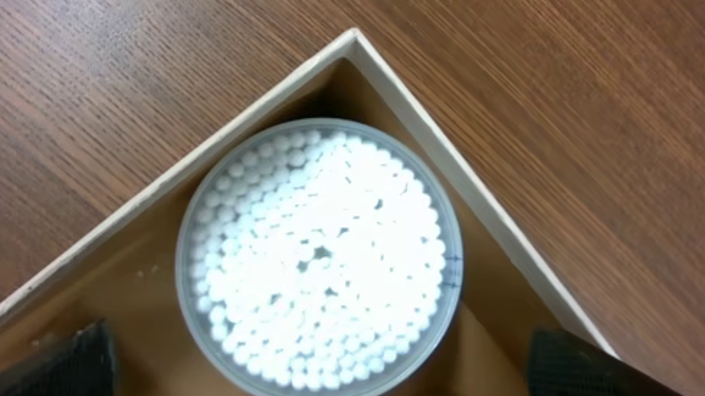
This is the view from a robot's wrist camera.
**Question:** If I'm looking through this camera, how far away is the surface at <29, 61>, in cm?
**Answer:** 19.1 centimeters

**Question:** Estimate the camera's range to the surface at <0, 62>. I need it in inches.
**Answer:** 7.4 inches

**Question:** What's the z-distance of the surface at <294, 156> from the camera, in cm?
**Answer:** 13.6 centimeters

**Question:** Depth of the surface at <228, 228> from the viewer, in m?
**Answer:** 0.134 meters

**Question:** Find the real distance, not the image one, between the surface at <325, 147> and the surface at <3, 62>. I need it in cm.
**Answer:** 15.6 centimeters

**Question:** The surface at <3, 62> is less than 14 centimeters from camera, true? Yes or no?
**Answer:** No

